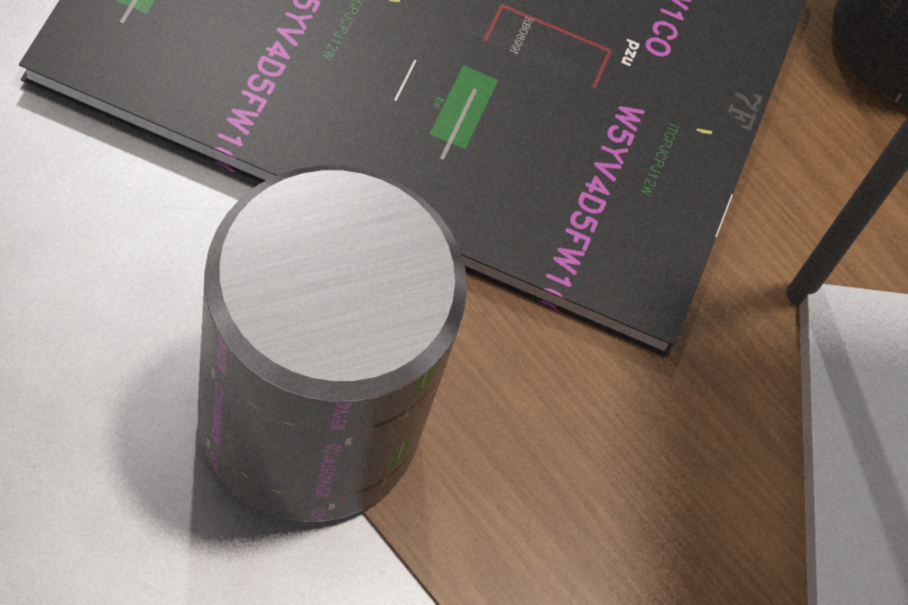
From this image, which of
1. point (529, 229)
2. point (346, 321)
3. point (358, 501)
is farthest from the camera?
point (529, 229)

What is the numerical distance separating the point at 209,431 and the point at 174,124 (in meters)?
0.124

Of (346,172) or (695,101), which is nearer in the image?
(346,172)

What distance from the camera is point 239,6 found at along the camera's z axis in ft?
2.170

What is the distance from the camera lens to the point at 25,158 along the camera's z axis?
637 millimetres

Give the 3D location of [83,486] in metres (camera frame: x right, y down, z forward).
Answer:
(-0.120, 0.059, 0.588)

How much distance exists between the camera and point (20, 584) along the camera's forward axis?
0.571 meters

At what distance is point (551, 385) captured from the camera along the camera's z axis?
626 mm

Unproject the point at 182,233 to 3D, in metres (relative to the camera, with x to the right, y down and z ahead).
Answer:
(-0.095, -0.024, 0.633)

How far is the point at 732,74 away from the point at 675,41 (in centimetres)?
2.5

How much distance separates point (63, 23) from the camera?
0.648 meters

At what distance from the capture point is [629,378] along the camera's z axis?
631 millimetres

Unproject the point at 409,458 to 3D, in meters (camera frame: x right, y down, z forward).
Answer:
(-0.014, 0.050, 0.583)

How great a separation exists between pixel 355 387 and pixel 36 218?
18.3 cm

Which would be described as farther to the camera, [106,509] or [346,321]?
[106,509]

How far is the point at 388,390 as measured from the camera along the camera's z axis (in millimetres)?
500

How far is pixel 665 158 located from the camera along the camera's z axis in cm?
66.0

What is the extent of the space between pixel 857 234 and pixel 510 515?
149 mm

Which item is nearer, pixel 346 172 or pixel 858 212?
pixel 346 172

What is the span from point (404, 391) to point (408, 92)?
7.10 inches

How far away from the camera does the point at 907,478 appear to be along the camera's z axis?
61.9 cm

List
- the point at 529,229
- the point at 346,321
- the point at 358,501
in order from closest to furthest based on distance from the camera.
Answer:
the point at 346,321
the point at 358,501
the point at 529,229

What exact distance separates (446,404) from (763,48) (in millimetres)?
190
